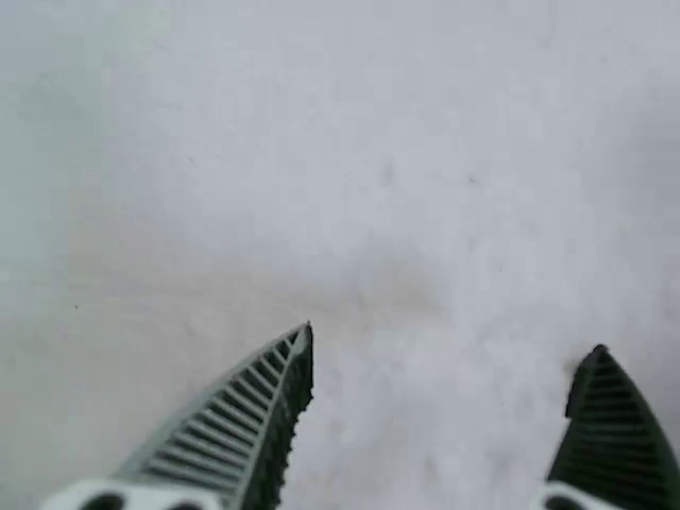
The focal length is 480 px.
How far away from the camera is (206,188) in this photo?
177 mm

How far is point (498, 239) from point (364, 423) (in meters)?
0.08

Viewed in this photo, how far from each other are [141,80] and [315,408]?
13.9 centimetres

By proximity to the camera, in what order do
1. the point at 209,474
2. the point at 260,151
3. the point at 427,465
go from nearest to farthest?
the point at 209,474 → the point at 427,465 → the point at 260,151

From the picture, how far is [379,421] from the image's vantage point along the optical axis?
0.16 m

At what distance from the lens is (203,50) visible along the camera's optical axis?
0.611ft

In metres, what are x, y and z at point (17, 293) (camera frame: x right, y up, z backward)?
(-0.117, -0.014, -0.175)

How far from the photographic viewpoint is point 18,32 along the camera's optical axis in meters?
0.19

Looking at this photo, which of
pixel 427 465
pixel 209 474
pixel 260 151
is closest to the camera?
pixel 209 474

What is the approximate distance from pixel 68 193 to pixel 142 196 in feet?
0.09

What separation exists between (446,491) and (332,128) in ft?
0.43

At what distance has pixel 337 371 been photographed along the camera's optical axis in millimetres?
164

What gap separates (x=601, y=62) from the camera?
0.18m

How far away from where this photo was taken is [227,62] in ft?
0.61

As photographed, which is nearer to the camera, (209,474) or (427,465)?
(209,474)

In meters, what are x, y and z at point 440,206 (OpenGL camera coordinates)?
(0.036, 0.017, -0.171)

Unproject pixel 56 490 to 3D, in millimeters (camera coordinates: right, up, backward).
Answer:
(-97, -81, -164)

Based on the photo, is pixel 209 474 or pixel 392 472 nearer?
pixel 209 474

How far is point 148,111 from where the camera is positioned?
18.4 cm

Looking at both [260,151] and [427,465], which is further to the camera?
[260,151]

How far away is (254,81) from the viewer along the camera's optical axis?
0.18 meters

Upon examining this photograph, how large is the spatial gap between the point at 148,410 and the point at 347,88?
0.14 metres

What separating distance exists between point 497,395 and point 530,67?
11.8 cm
